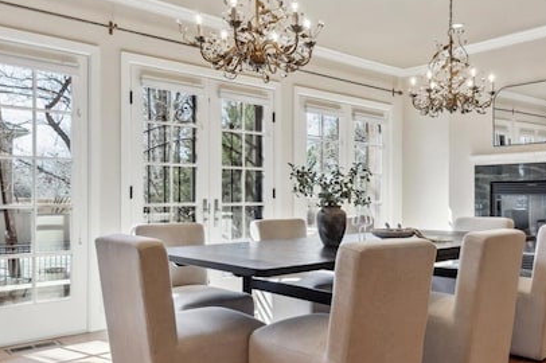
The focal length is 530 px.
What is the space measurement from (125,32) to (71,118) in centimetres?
85

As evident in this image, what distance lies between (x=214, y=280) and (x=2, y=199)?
1879 millimetres

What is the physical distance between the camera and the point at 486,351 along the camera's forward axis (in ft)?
8.58

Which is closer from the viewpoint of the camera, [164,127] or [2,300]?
[2,300]

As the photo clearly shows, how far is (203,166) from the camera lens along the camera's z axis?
15.9 ft

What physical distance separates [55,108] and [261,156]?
6.52 feet

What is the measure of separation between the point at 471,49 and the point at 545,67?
0.81 meters

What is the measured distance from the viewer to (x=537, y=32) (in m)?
5.16

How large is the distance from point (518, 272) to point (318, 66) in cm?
359

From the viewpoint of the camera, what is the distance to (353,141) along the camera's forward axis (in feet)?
20.4

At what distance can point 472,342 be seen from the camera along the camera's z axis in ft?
8.26

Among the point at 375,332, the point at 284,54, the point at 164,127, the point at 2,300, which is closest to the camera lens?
the point at 375,332

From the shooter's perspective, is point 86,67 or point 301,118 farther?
point 301,118

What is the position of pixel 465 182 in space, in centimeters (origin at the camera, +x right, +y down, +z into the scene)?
(215, 1, 578)

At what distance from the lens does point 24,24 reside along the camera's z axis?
393 centimetres

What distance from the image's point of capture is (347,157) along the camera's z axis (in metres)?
6.13

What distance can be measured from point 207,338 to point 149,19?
3113mm

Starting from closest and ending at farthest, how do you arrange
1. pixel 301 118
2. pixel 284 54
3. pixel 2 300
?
pixel 284 54
pixel 2 300
pixel 301 118

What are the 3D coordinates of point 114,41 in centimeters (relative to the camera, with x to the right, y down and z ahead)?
(-126, -112, 434)

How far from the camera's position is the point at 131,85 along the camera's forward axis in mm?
4413

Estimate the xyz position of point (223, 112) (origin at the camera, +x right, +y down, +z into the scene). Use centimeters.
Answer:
(-46, -65, 503)

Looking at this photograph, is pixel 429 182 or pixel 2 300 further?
pixel 429 182

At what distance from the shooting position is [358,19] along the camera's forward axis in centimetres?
488
